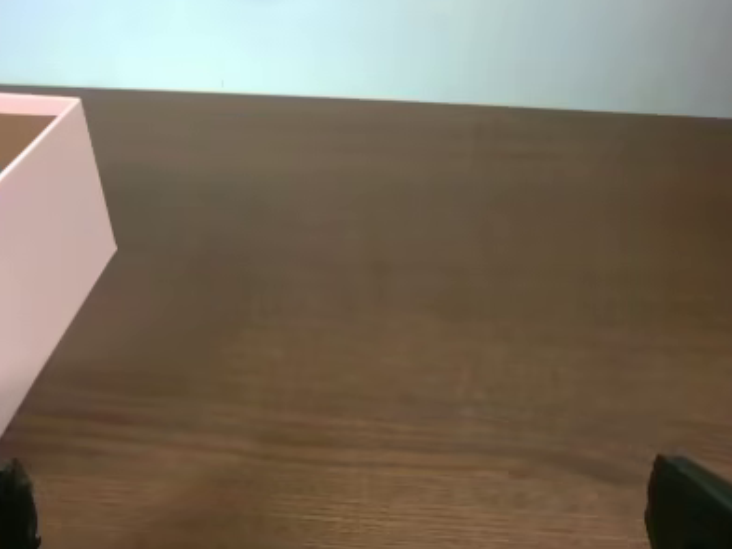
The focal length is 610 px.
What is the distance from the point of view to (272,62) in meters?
0.582

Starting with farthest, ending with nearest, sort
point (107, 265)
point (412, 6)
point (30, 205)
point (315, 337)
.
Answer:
1. point (412, 6)
2. point (107, 265)
3. point (315, 337)
4. point (30, 205)

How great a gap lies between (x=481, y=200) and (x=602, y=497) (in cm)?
24.6

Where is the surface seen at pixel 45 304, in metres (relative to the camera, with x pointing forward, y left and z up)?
(0.300, 0.165, -0.015)

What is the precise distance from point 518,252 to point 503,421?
0.479 ft

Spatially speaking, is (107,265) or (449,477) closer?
(449,477)

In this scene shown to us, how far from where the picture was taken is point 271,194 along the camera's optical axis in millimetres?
451

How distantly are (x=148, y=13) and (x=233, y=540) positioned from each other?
494 millimetres

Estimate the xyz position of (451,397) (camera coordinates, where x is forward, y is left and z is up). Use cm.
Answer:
(31.0, -4.3, -6.2)

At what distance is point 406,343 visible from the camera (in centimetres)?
33.8

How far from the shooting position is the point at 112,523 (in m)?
0.242

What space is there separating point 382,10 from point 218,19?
0.153m

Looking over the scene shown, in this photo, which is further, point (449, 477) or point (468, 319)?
point (468, 319)

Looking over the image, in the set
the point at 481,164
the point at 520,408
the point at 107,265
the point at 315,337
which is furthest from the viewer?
the point at 481,164

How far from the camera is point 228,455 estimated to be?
0.894 feet

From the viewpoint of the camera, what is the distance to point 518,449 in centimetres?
28.9

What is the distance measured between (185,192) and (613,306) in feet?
0.998

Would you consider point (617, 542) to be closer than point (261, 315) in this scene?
Yes

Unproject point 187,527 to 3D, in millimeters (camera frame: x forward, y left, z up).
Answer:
(244, 74, -104)

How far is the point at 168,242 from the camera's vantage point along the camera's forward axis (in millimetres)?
395

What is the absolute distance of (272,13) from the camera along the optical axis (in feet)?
1.816

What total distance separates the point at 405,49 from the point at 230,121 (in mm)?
179

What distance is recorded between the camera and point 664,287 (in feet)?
1.294
